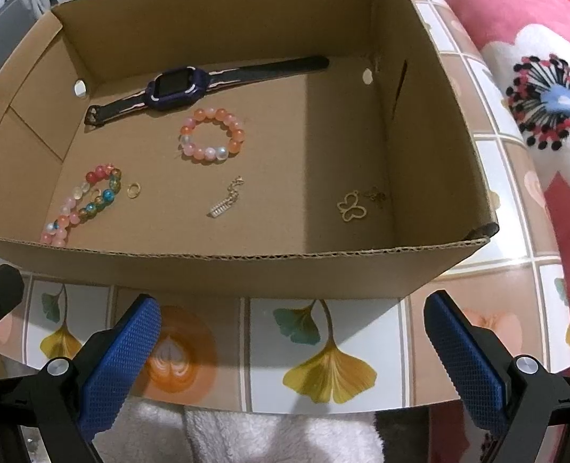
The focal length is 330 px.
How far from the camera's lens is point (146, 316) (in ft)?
0.324

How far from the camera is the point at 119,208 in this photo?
0.233 meters

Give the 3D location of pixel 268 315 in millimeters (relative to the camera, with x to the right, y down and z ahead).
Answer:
(-10, 51, 192)

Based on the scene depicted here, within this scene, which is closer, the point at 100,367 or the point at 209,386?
the point at 100,367

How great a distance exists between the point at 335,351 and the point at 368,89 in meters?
0.204

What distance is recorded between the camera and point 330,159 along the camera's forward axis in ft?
0.746

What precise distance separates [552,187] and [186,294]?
27.8cm

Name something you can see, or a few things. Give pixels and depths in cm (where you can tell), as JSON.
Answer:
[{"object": "watch", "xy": [179, 88], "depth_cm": 25.4}, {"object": "cardboard box", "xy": [232, 273]}]

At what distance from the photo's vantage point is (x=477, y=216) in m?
0.090

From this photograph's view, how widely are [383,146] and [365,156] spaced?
0.017m

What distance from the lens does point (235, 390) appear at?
177 millimetres

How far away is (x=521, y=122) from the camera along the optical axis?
21.1 centimetres

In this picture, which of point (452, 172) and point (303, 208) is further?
point (303, 208)

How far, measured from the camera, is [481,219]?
0.087 metres

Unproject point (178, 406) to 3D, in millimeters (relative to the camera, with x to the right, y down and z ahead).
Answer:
(-69, 115, 184)

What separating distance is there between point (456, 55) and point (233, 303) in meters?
0.289

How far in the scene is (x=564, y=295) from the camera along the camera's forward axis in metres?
0.161
